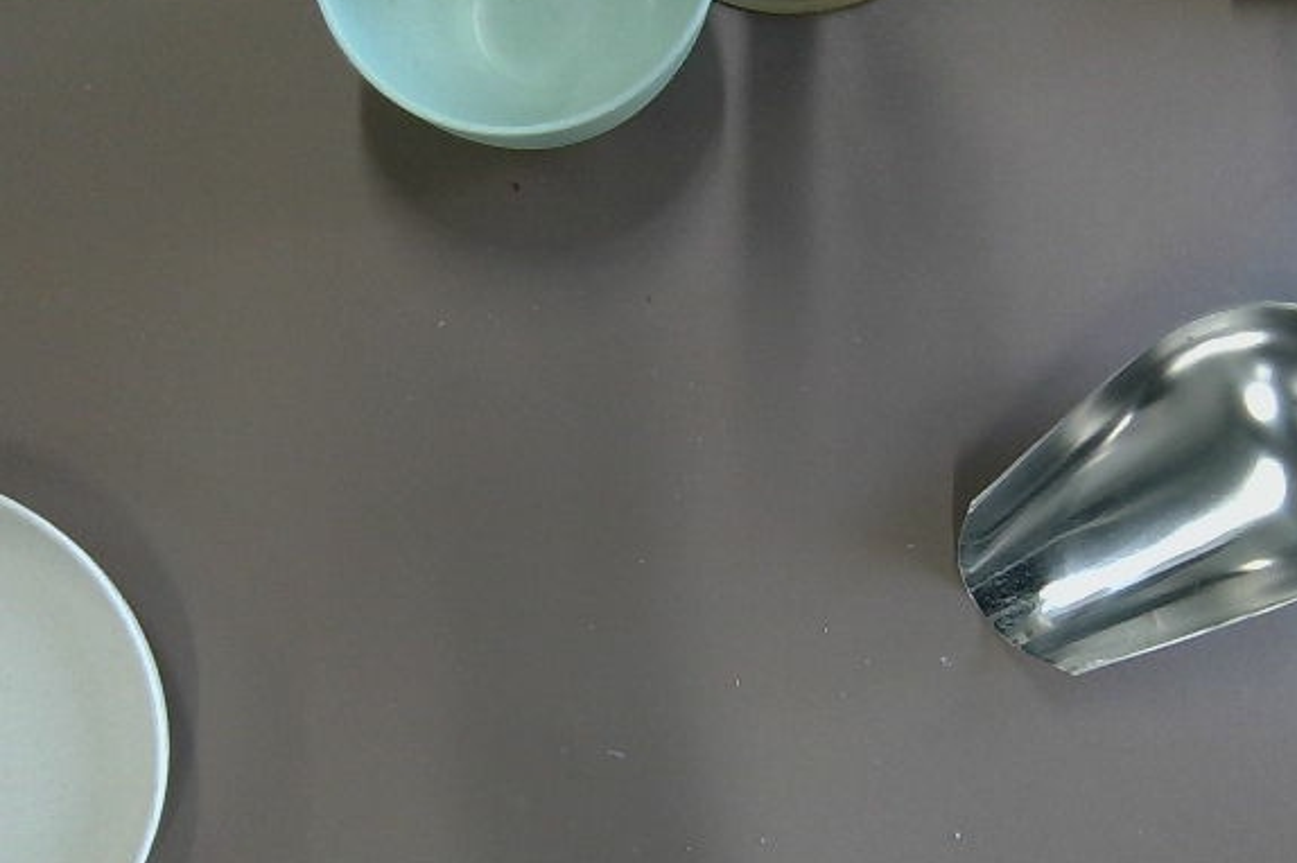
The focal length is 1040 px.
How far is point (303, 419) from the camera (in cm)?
38.9
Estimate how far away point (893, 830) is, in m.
0.376
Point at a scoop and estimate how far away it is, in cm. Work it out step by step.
Position in the image: (1237, 471)
Edges: (1167, 337), (1263, 610)
Apparent span = sqrt((1263 - 1167)^2 + (610 - 337)^2) = 289 px
Actual span: about 9.8 cm
Depth = focal length * actual span / apparent span = 1040 * 9.8 / 289 = 35.3 cm
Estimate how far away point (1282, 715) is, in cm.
37.1
